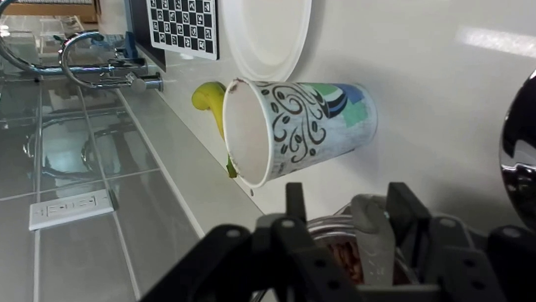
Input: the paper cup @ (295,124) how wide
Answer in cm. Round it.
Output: 7 cm
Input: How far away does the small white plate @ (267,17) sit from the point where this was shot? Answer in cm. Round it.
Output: 44 cm
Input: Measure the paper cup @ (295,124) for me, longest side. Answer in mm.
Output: 125 mm
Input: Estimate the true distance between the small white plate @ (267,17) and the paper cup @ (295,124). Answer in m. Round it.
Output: 0.24 m
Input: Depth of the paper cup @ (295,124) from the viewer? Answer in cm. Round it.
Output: 26 cm
